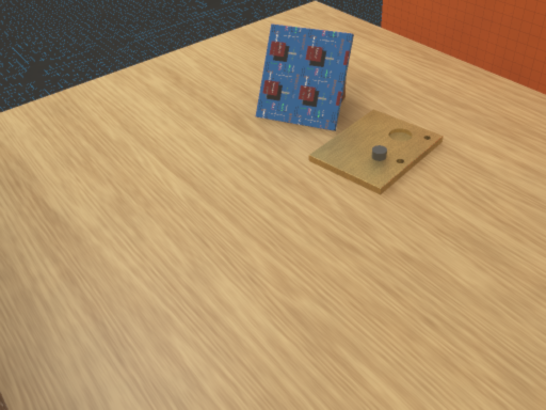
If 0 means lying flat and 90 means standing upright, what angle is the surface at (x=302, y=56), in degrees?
56 degrees
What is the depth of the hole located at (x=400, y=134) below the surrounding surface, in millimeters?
6 millimetres
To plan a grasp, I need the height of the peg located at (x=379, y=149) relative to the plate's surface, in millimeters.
11 millimetres
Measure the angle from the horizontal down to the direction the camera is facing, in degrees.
40 degrees
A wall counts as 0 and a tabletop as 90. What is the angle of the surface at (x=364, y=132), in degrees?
90 degrees
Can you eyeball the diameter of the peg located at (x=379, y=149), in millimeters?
19 millimetres
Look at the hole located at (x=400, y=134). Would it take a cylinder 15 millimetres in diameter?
yes
